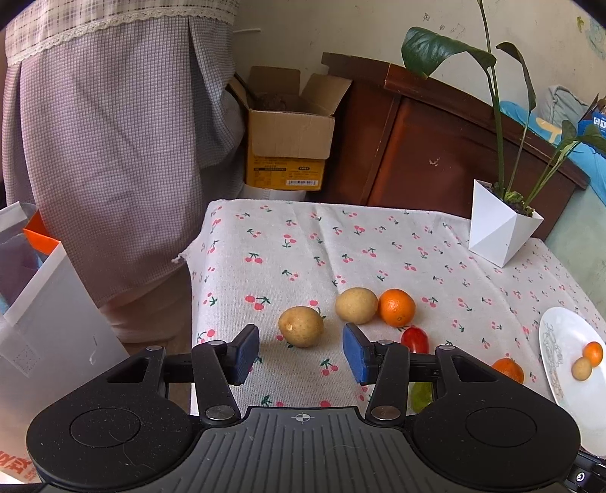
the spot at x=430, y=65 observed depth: 6.2 in
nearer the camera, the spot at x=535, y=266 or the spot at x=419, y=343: the spot at x=419, y=343
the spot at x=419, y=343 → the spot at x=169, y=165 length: 12.9 in
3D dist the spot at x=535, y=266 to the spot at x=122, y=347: 23.7 in
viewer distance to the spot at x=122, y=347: 10.9 in
